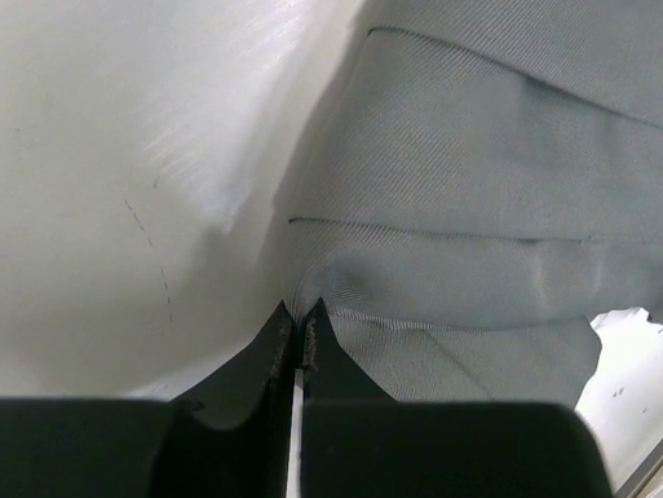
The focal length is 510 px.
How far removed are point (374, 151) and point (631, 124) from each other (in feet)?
0.372

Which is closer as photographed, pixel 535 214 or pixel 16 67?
pixel 16 67

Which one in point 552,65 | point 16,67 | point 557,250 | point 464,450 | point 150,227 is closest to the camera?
point 464,450

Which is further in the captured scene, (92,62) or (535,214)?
(535,214)

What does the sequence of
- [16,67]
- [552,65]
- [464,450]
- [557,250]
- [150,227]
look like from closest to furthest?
[464,450] < [16,67] < [150,227] < [552,65] < [557,250]

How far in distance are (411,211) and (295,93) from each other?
0.153 feet

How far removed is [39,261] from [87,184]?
20 mm

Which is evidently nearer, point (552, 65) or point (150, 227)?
point (150, 227)

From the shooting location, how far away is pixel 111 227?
0.117 m

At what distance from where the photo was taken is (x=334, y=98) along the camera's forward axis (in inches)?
5.34

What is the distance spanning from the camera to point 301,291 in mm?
140

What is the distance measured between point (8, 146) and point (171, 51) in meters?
0.040

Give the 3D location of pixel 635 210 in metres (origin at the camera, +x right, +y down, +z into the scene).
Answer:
(0.121, -0.015, 0.203)

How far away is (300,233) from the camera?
5.54 inches

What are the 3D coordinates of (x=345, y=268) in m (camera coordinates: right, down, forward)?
(0.004, 0.005, 0.144)

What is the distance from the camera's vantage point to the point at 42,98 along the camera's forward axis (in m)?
0.102

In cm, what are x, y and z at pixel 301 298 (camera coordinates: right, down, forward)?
(-0.8, 1.3, 14.0)

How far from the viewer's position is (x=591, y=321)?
0.747 feet

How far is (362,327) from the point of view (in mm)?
162

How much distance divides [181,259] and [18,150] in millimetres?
43

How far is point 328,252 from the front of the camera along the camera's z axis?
0.139 metres

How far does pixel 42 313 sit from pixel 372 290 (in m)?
0.087

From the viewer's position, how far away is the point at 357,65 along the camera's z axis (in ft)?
0.447
